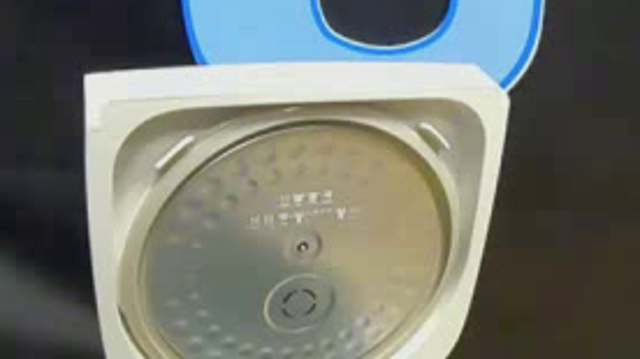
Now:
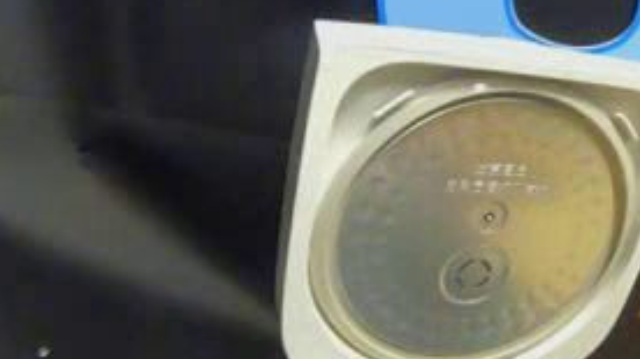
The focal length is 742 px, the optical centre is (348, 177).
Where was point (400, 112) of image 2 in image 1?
[183, 159]
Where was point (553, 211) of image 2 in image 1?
[371, 231]
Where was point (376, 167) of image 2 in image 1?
[171, 216]
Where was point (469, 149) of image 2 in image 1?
[267, 184]
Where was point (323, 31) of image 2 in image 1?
[93, 87]
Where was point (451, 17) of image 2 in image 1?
[257, 33]
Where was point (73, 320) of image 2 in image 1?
out of view
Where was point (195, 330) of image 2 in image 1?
out of view
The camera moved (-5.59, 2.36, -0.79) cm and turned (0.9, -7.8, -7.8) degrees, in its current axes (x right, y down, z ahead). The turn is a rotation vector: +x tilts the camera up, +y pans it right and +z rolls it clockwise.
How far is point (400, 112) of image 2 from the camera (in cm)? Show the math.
In image 1: (183, 159)
Lens distortion: too large to triangulate
Depth by eye ≈ 37.3 cm
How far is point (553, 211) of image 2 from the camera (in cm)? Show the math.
In image 1: (371, 231)
Lens distortion: too large to triangulate
Depth by eye ≈ 43.1 cm
